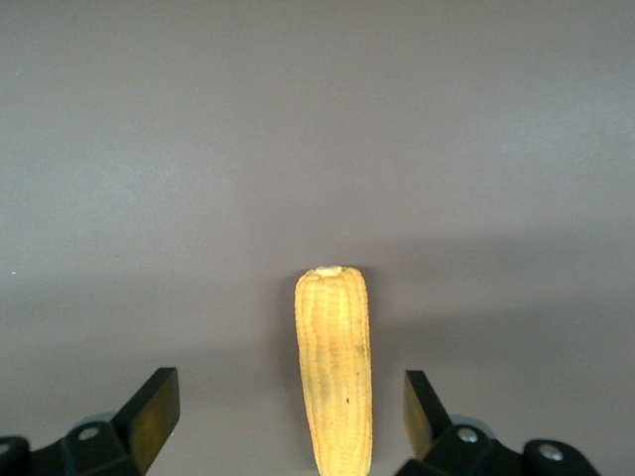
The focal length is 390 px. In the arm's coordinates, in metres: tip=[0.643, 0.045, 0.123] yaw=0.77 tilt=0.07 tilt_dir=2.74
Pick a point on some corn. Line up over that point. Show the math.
Corn: at (331, 297)
Where the gripper would land: (305, 326)
Offset right in the image ~ 0.017 m
Offset up in the image ~ 0.019 m
Image right, in the arm's axes = (cos(yaw), sin(yaw)) = (cos(0.77), sin(0.77)) = (0.718, 0.696)
Image up, in the arm's axes = (-sin(yaw), cos(yaw)) = (-0.696, 0.718)
Move = offset right * image right + offset up * image up = 0.017 * (0.718, 0.696) + 0.019 * (-0.696, 0.718) = (-0.001, 0.025) m
New position = tip + move = (0.643, 0.045) + (-0.001, 0.025) = (0.642, 0.070) m
Length of the move = sqrt((-0.001)**2 + 0.025**2) = 0.025 m
Lined up before the move (within 0.02 m)? 0.025 >= 0.02, so no
